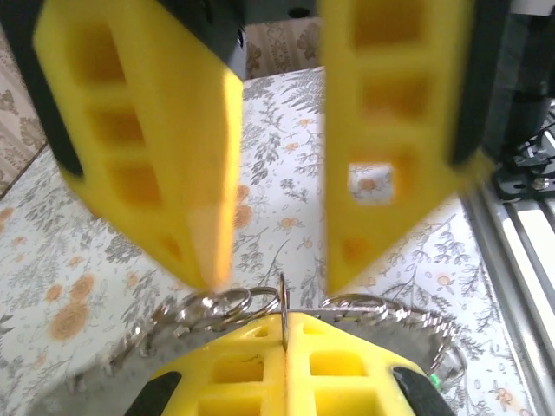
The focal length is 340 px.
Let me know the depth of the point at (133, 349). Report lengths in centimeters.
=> roughly 33.1 centimeters
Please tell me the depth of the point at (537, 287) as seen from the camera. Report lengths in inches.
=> roughly 11.2 inches
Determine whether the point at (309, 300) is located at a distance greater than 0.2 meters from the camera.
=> yes
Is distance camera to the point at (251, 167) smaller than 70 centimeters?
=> yes
